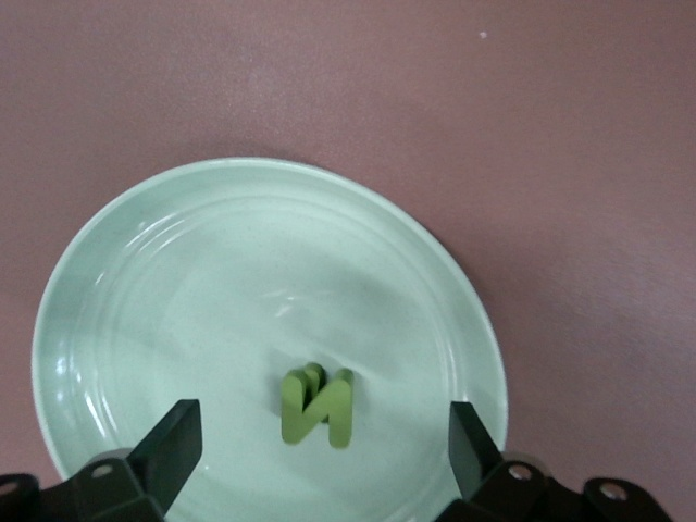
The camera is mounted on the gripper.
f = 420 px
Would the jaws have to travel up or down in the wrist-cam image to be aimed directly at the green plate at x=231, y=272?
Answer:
Nudge it up.
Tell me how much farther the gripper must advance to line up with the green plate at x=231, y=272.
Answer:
The green plate at x=231, y=272 is 2.9 cm ahead.
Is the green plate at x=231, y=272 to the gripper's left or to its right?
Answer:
Left, I think.
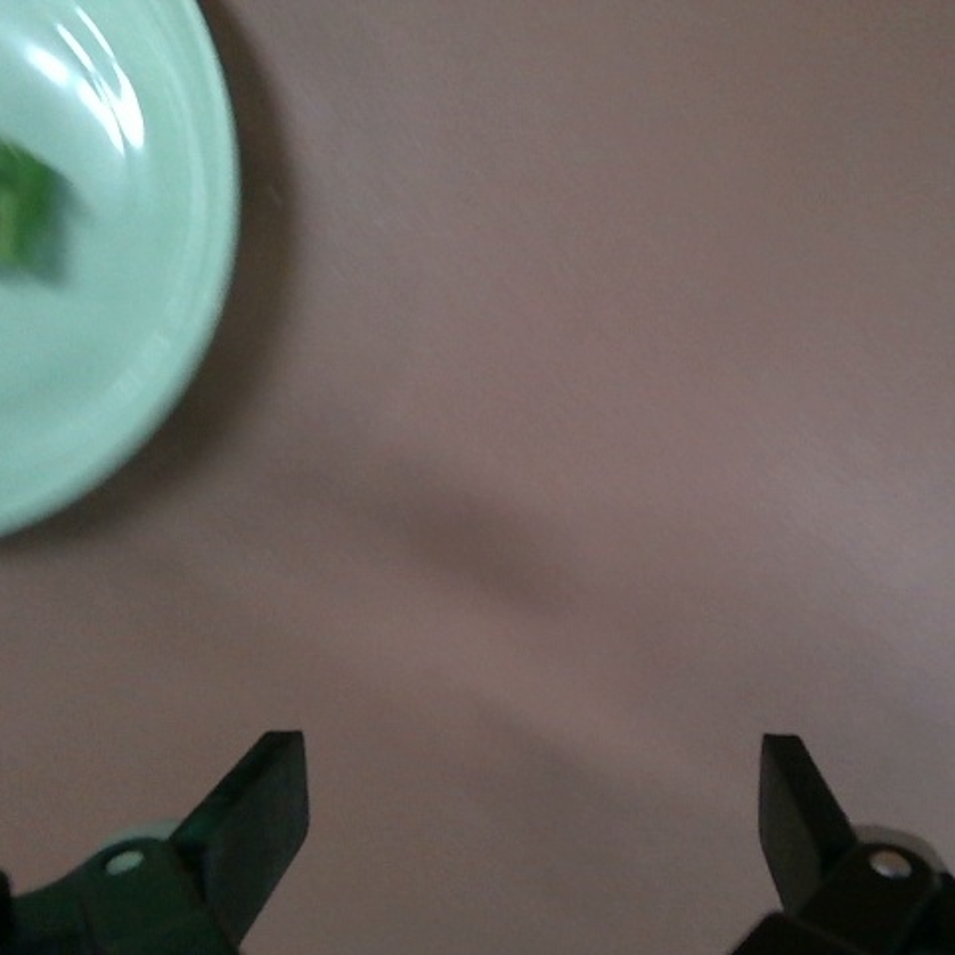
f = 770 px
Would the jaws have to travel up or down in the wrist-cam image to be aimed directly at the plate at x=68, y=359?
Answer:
Nudge it up.
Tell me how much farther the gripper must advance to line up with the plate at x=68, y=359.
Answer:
The plate at x=68, y=359 is 6.6 cm ahead.
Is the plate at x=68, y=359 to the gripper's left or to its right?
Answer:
Left, I think.
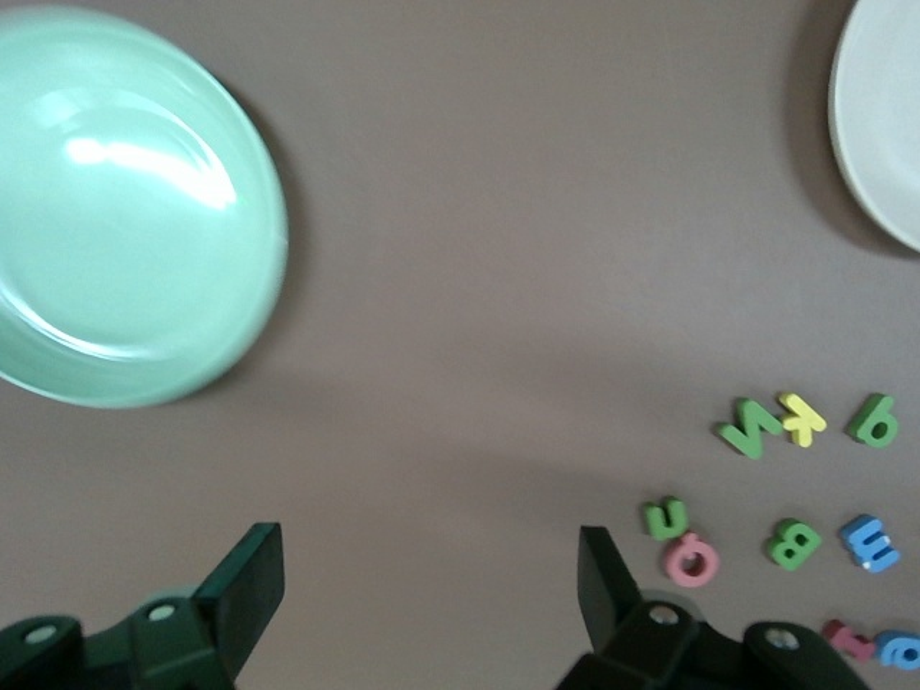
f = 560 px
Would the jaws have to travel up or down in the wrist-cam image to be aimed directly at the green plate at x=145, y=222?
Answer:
Nudge it up.
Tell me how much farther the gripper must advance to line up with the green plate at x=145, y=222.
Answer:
The green plate at x=145, y=222 is 16.2 cm ahead.
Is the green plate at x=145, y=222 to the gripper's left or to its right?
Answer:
Left, I think.
